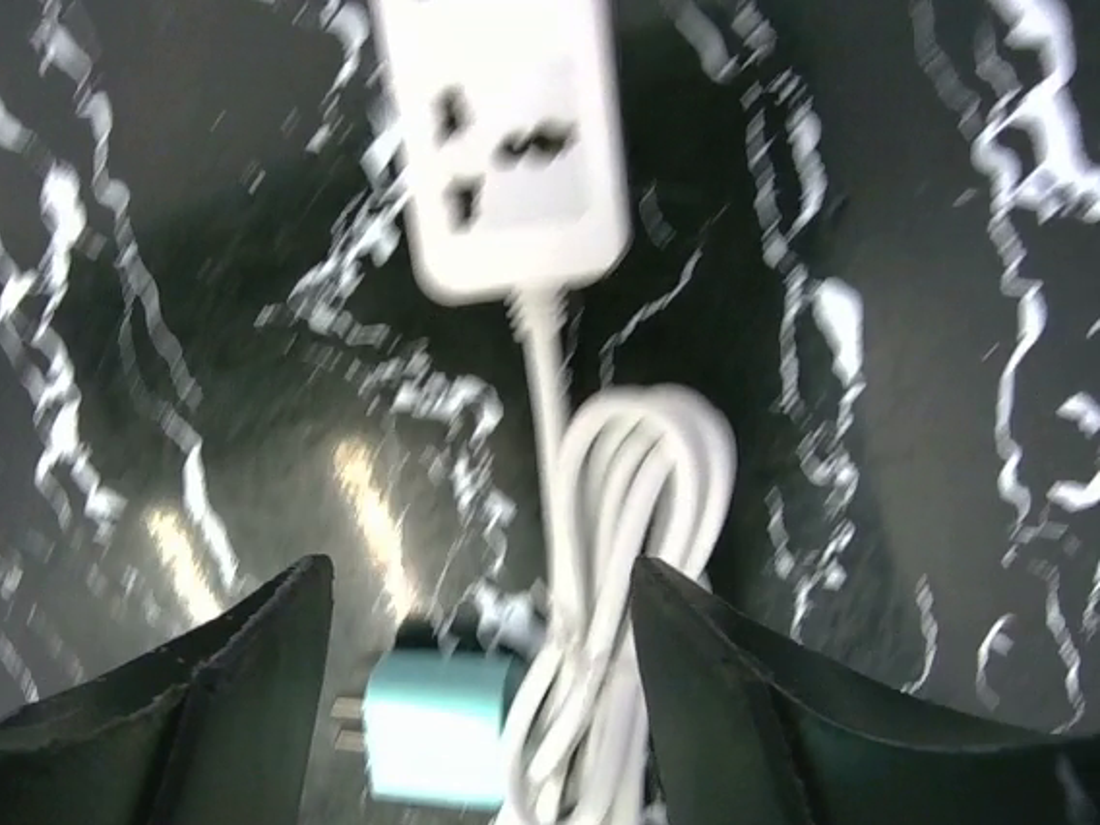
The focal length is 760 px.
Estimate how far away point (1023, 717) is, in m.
0.22
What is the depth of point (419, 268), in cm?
21.3
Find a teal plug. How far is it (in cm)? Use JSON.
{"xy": [438, 727], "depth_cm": 22.1}
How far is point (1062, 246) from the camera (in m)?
0.18
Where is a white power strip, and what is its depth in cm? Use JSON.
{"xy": [510, 146], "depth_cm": 16.6}
